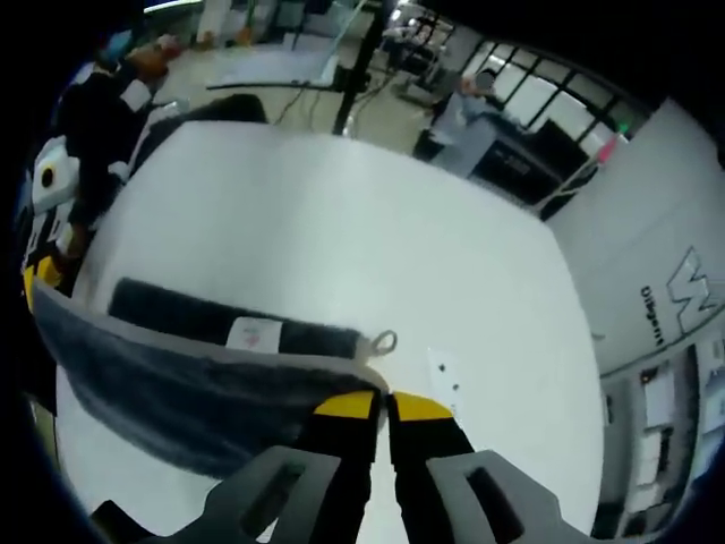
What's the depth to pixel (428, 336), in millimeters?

306 millimeters.

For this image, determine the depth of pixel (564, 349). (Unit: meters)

0.418 meters.

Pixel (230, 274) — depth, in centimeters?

24.7 centimeters.

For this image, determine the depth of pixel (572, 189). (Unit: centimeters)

161.3 centimeters.

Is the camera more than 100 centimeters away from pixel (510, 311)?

No.

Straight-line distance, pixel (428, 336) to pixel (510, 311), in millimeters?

197 millimeters.

